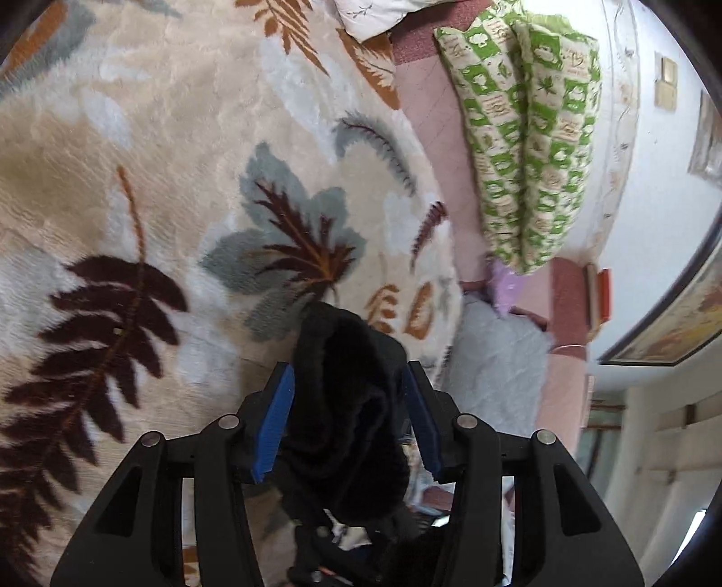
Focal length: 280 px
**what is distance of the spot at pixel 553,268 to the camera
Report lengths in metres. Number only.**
0.864

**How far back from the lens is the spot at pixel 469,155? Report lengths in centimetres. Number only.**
40.4

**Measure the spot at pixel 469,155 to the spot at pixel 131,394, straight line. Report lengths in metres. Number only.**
0.525

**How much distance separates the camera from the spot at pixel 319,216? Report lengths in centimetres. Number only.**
20.5

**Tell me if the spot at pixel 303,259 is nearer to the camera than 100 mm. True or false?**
false

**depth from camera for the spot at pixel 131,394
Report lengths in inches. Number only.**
3.4

